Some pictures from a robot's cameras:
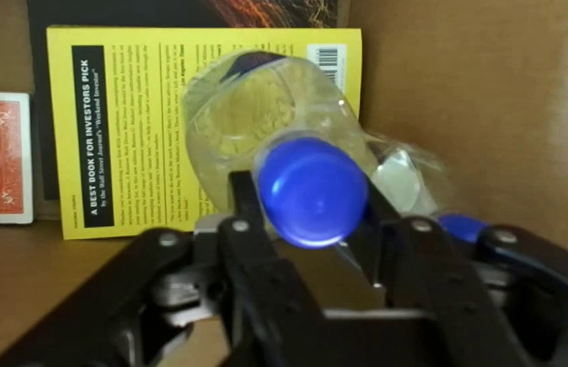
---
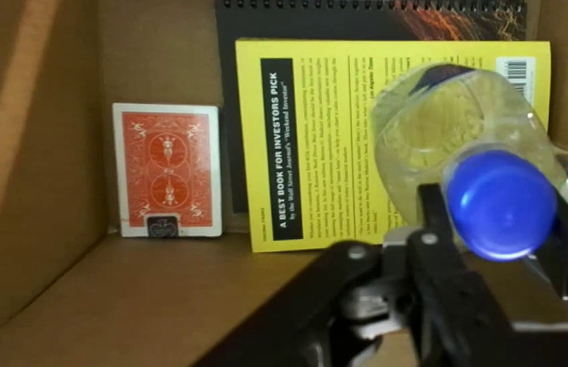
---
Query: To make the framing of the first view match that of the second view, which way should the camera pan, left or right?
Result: left
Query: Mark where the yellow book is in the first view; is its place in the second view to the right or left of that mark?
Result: right
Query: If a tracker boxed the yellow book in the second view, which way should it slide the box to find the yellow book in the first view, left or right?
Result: left
